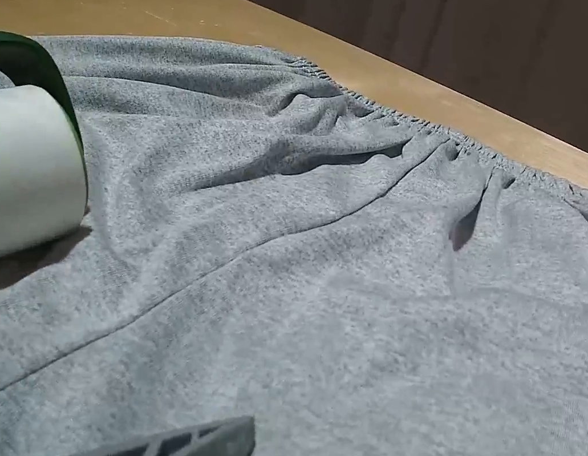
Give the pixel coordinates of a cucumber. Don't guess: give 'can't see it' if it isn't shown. can't see it
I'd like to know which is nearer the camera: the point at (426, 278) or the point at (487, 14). The point at (426, 278).
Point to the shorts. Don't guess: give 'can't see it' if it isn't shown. (431, 422)
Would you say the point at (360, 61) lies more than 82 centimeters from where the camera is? No.
